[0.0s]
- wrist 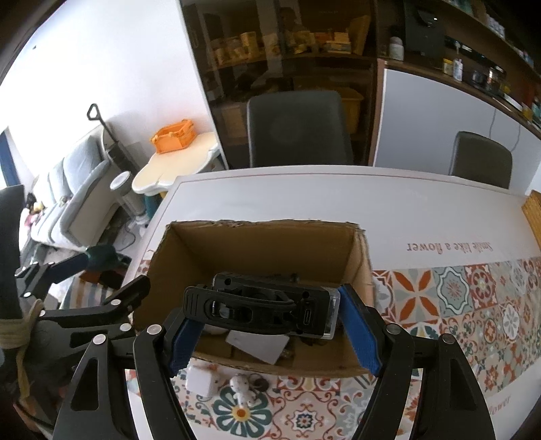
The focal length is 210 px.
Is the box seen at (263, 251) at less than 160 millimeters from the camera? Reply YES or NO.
NO
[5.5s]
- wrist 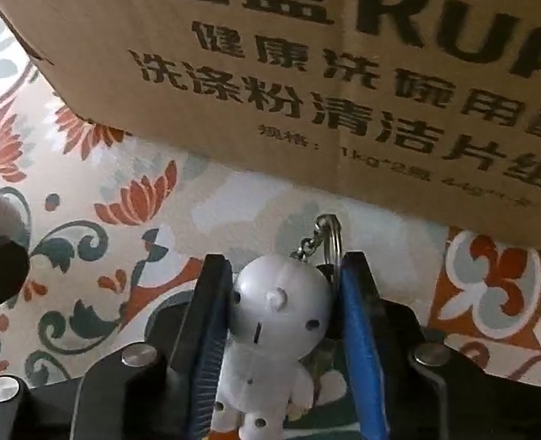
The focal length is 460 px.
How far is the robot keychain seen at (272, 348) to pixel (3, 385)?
My estimate is 65 millimeters.
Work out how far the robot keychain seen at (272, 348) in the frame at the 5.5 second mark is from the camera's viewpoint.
Roughly 114 millimeters from the viewpoint.
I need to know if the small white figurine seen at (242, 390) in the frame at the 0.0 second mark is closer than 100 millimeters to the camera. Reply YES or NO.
NO
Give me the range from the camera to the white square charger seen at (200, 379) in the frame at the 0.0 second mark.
Its depth is about 230 millimeters.
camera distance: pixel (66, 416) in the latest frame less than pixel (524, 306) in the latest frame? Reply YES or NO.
YES
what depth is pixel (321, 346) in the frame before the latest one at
That's 260 millimeters.
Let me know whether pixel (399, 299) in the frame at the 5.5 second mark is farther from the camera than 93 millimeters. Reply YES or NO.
YES
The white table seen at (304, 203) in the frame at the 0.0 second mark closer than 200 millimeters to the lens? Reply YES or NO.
NO
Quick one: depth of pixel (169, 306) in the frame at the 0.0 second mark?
236 millimeters from the camera.
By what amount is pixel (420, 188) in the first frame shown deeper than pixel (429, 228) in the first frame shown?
by 72 millimeters
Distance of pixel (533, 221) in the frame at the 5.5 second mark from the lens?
I'd say 114 millimeters.
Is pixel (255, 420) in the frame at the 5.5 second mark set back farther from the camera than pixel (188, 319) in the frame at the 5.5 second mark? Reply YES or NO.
YES
